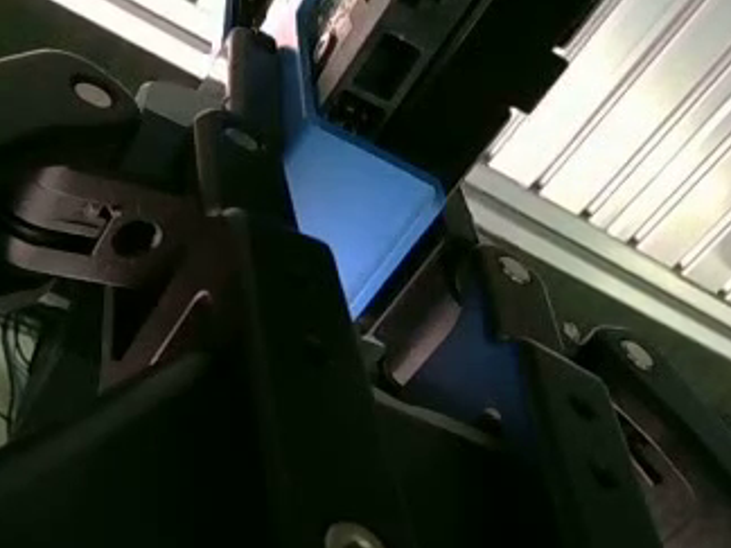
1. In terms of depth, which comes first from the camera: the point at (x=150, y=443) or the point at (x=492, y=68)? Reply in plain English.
Between the point at (x=150, y=443) and the point at (x=492, y=68), the one more in the foreground is the point at (x=150, y=443).
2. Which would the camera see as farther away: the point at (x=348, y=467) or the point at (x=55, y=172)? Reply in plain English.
Comparing how far the point at (x=348, y=467) and the point at (x=55, y=172) are from the camera, the farther is the point at (x=55, y=172).
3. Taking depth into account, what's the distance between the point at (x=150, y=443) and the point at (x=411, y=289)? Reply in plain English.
In the real scene, the point at (x=150, y=443) and the point at (x=411, y=289) are separated by 7.2 centimeters, point to point.
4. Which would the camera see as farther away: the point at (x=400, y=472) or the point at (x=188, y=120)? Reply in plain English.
Given the point at (x=400, y=472) and the point at (x=188, y=120), the farther one from the lens is the point at (x=188, y=120).
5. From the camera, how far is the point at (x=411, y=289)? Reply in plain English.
Looking through the camera, the point at (x=411, y=289) is about 14.1 centimeters away.
